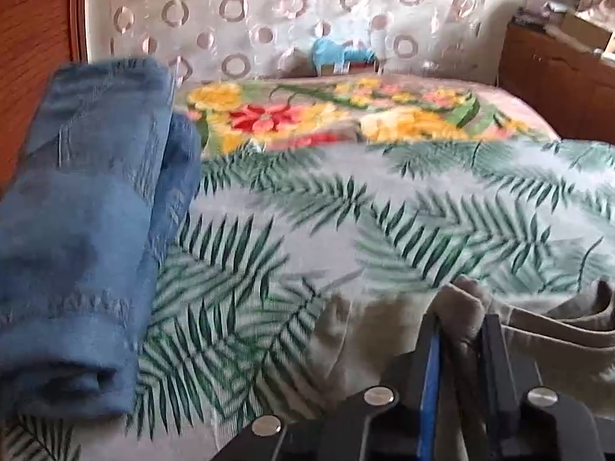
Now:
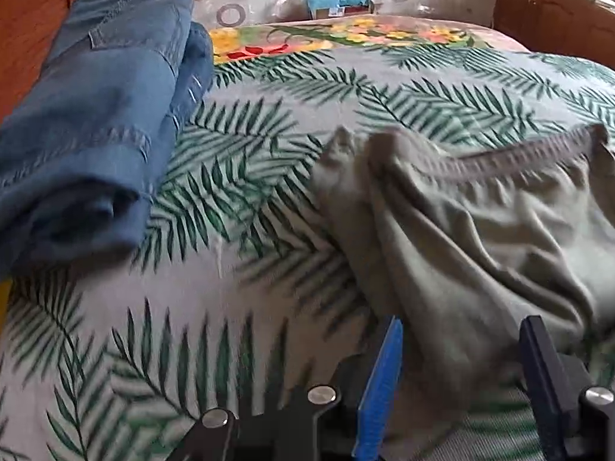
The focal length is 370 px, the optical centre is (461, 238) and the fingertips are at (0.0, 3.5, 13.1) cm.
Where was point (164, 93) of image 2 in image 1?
[138, 234]
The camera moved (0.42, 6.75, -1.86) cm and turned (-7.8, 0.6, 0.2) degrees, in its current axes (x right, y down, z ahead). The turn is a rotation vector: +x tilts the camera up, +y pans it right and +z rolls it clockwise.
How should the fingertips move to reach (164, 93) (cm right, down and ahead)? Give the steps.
In image 1: (138, 234)
Lens distortion: too large to triangulate
Depth by eye ≈ 15.9 cm
Right of the camera ≈ -18.3 cm
Down from the camera ≈ -9.0 cm
Offset = (right, down, depth) - fingertips = (-18.3, -9.0, 15.9) - (0.0, 3.5, 13.1) = (-18.3, -12.5, 2.8) cm
Would the fingertips close on that exact spot? no
